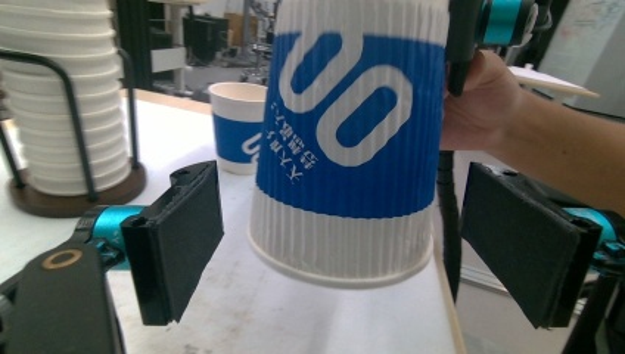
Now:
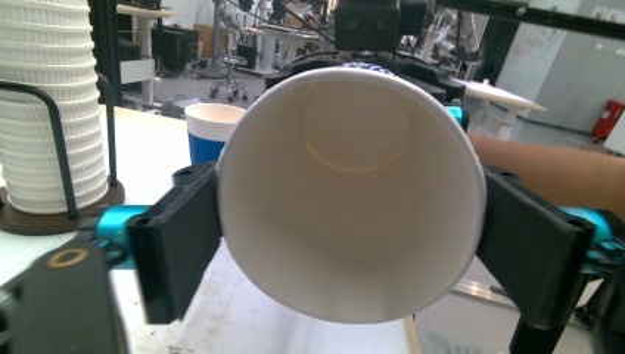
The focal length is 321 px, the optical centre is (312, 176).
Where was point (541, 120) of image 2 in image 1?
[589, 108]
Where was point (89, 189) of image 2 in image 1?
[109, 171]
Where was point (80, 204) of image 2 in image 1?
[100, 186]
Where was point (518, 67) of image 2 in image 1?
[565, 50]
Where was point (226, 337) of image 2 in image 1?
[248, 337]
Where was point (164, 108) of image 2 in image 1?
[194, 96]
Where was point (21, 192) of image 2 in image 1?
[41, 173]
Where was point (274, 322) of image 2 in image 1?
[302, 322]
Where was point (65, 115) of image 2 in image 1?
[81, 90]
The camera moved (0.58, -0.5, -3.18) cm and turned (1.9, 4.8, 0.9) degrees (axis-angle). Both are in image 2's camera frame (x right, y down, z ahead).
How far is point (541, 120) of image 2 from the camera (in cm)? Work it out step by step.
In image 1: (589, 108)
Lens distortion: small
With the camera's turn undone = (589, 108) rotated by (-1.9, -4.8, -0.9) degrees = (543, 119)
Disparity in x = 543 - 541 = 2 px, too small to triangulate
Depth: about 378.2 cm
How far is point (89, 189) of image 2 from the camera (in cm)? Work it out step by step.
In image 1: (109, 171)
Lens distortion: small
With the camera's turn undone = (109, 171) rotated by (-1.9, -4.8, -0.9) degrees = (69, 185)
Disparity in x = 69 - 89 = -20 px
Pixels from centre = 69 - 312 = -243 px
Depth = (focal length * move right - pixels from centre * move ahead) / disparity = (321 * 0.58 - (-243) * (-3.18)) / (-20) = (186.18 - 772.74) / (-20) = -586.56 / (-20) = 29.3 cm
